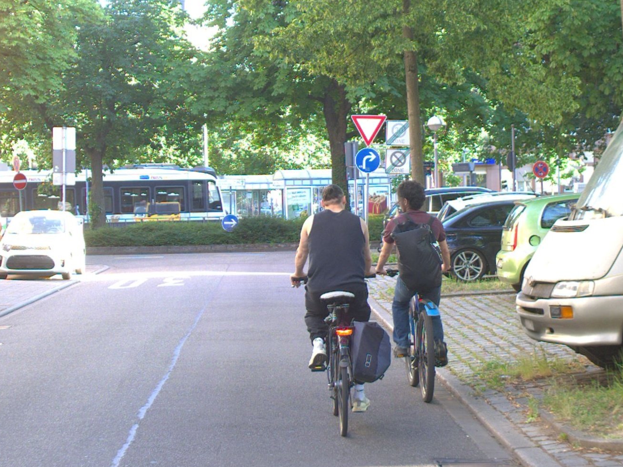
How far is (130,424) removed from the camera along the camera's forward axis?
38.8 ft

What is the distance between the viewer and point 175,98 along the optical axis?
55.7m

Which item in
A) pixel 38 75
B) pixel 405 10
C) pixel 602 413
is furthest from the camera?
pixel 38 75

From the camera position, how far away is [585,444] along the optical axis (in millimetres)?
10277

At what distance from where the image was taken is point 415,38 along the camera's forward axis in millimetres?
23616

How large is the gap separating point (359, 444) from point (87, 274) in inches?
990

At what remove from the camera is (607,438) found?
10.3 m

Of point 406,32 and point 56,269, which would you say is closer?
point 406,32

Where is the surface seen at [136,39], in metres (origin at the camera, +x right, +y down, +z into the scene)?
(-5.91, -6.51, 54.81)

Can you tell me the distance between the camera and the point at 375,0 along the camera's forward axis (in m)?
23.8

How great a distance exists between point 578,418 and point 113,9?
38500mm

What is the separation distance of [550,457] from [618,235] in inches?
104

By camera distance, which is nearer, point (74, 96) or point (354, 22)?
point (354, 22)

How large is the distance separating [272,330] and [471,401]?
23.3ft

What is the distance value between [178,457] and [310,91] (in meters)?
46.4

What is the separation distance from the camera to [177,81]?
55958 mm

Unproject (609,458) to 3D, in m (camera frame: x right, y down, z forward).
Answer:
(1.80, 1.35, 9.87)

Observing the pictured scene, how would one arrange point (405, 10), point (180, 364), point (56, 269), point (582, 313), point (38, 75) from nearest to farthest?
1. point (582, 313)
2. point (180, 364)
3. point (405, 10)
4. point (56, 269)
5. point (38, 75)

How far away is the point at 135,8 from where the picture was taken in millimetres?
56274

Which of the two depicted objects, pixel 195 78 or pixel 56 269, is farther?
pixel 195 78

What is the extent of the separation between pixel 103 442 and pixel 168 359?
556 cm

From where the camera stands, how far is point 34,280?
33436mm

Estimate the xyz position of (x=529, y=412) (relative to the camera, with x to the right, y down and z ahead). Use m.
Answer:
(1.60, 1.31, 12.01)
